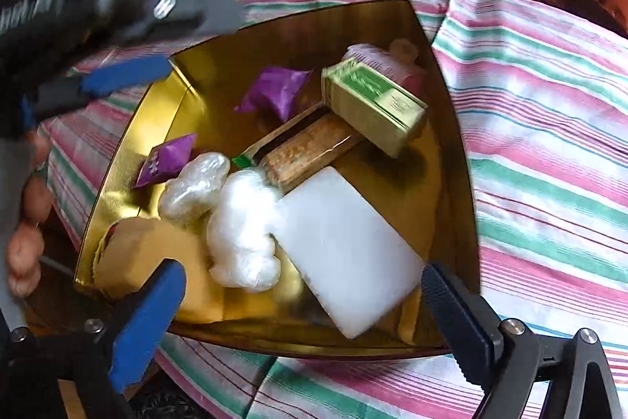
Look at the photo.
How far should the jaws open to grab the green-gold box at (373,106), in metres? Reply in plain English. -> The green-gold box at (373,106) is approximately 0.041 metres in width.
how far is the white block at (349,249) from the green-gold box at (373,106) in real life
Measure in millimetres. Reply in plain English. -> The green-gold box at (373,106) and the white block at (349,249) are 86 millimetres apart.
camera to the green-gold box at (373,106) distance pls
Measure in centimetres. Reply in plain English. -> From the lens, the green-gold box at (373,106) is about 17.8 centimetres away.
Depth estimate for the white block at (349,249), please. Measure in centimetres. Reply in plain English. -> The white block at (349,249) sits 16.0 centimetres from the camera.
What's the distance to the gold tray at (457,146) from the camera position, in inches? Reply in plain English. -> Measured from the camera, the gold tray at (457,146) is 6.0 inches away.
